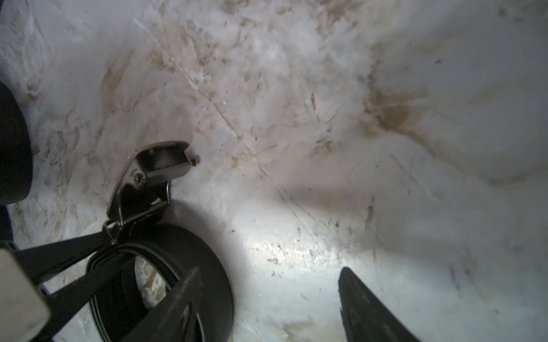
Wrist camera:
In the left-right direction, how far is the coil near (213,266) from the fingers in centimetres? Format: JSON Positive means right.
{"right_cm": -4.5}
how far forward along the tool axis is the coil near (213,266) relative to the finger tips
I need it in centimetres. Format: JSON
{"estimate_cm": 3.9}
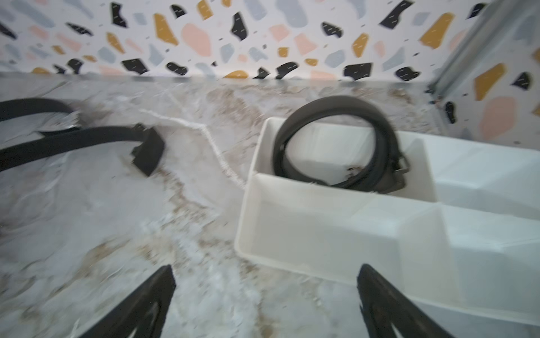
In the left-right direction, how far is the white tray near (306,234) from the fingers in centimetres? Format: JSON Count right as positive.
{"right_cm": 5.2}
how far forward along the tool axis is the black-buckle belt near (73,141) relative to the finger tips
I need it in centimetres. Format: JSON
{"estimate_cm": 24.0}
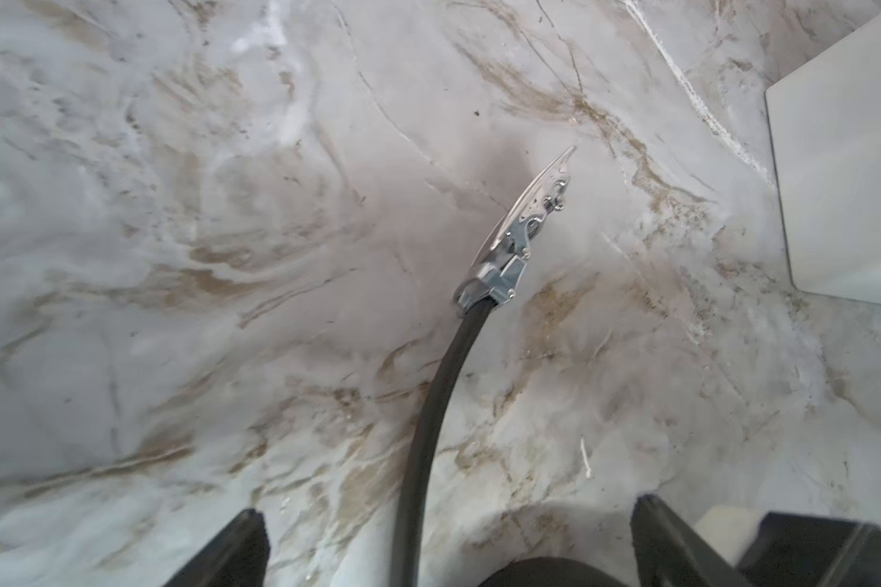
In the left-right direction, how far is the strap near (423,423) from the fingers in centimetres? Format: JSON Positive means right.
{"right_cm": -0.6}
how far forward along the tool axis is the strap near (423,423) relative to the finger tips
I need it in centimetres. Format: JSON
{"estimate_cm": 7.2}
